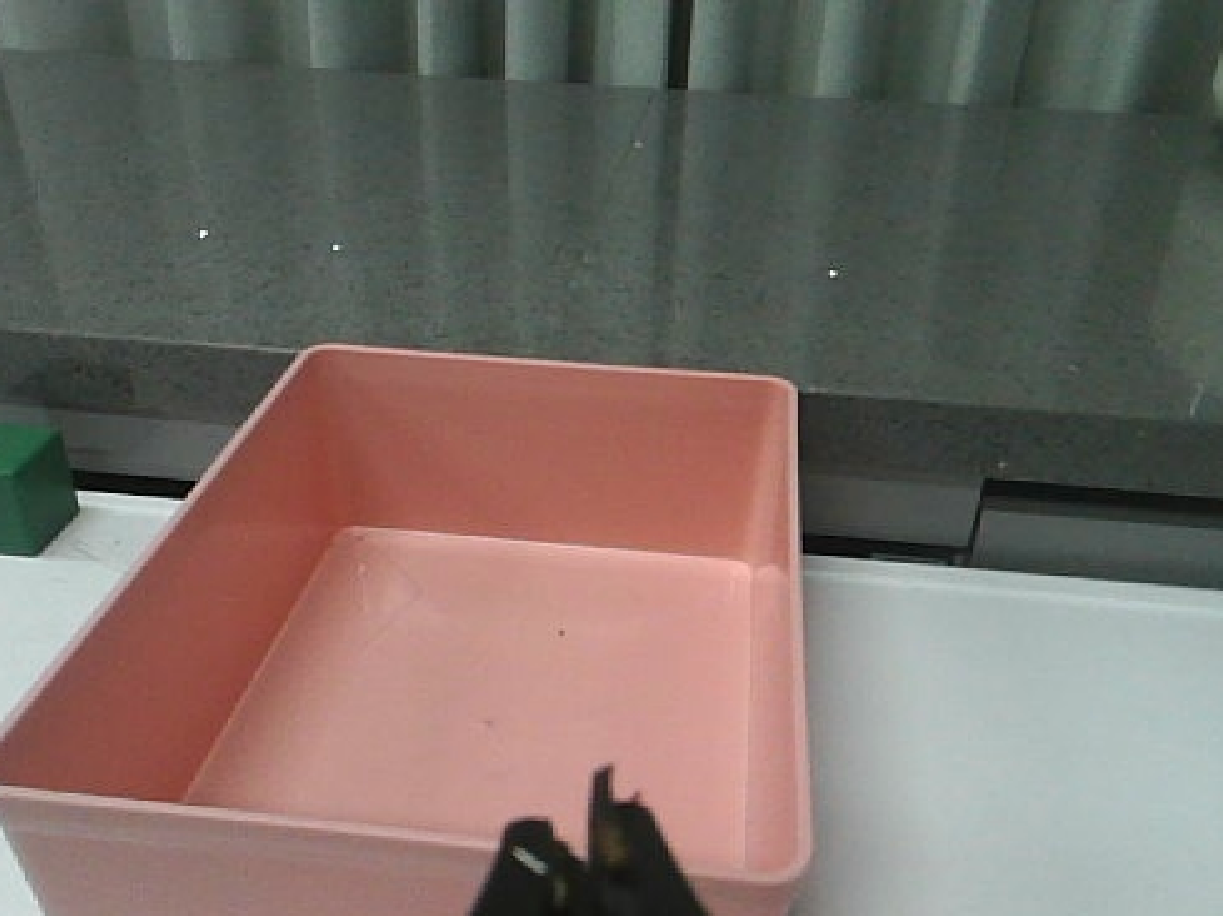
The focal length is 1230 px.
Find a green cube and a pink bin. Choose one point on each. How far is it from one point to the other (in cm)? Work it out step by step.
Green cube: pixel (3, 499), depth ~ 60.8 cm
Pink bin: pixel (458, 581), depth ~ 60.5 cm
Gap across the image ~ 22.6 cm
Depth gap = 60.8 - 60.5 = 0.3 cm
Distance = sqrt(gap across the image**2 + depth gap**2) = sqrt(22.6**2 + 0.3**2) = 22.6 cm
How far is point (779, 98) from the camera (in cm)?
108.6
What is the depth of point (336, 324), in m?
0.65
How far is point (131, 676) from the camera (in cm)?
43.5
